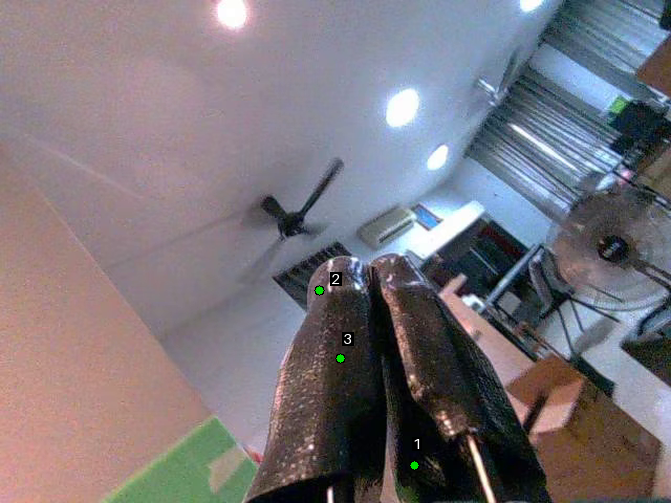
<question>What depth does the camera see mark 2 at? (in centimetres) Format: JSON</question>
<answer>{"answer_cm": 7.7}</answer>
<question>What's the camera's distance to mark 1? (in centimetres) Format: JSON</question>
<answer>{"answer_cm": 6.1}</answer>
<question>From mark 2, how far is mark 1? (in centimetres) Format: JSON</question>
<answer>{"answer_cm": 3.2}</answer>
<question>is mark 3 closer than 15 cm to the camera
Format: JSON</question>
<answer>{"answer": true}</answer>
